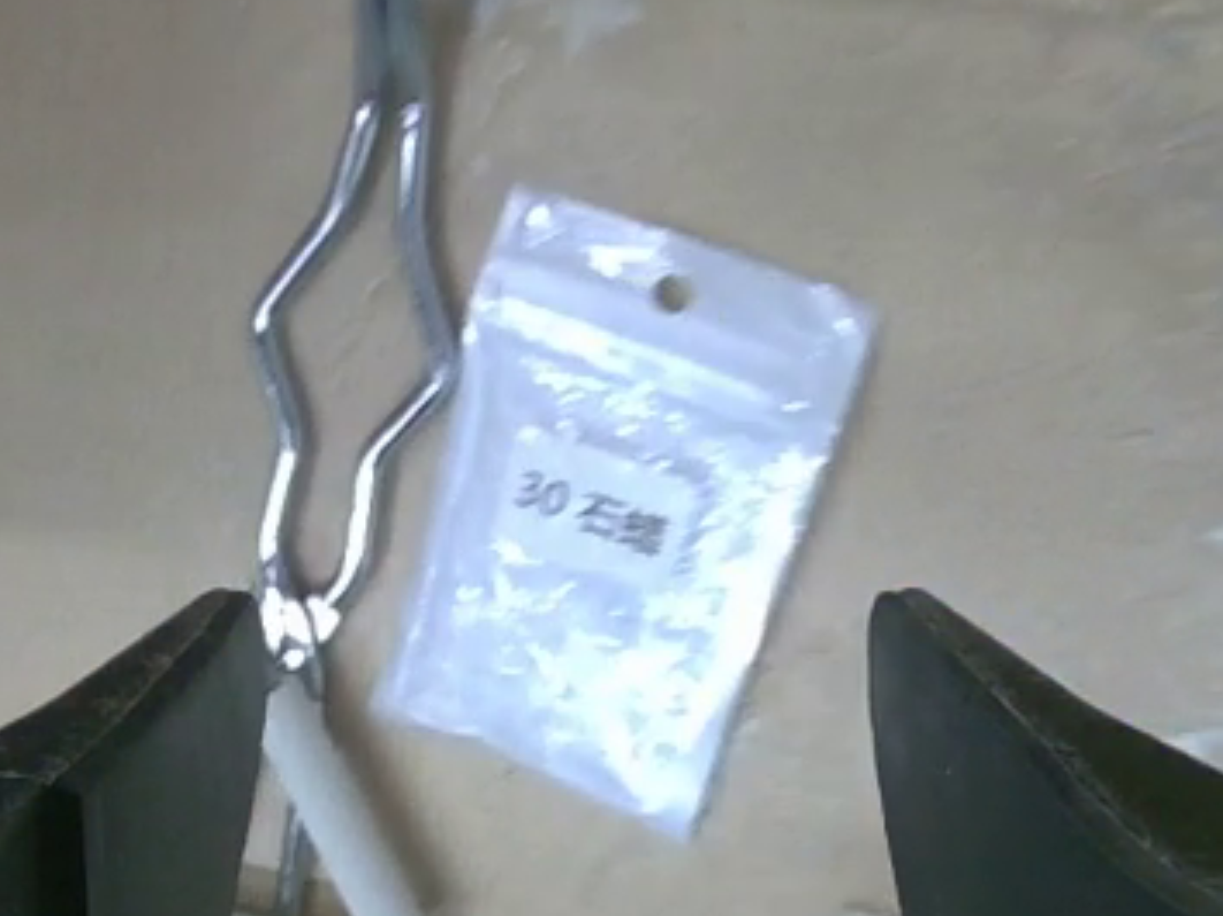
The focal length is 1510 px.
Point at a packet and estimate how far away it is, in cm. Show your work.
Location: (658, 357)
Edges: (446, 447), (783, 571)
Size in pixels = sqrt((783 - 446)**2 + (571 - 447)**2) = 359 px
True size ~ 5.7 cm
Depth = focal length * true size / size in pixels = 1510 * 5.7 / 359 = 24.0 cm
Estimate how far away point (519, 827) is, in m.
0.260
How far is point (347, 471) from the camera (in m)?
0.250
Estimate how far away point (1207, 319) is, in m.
0.210
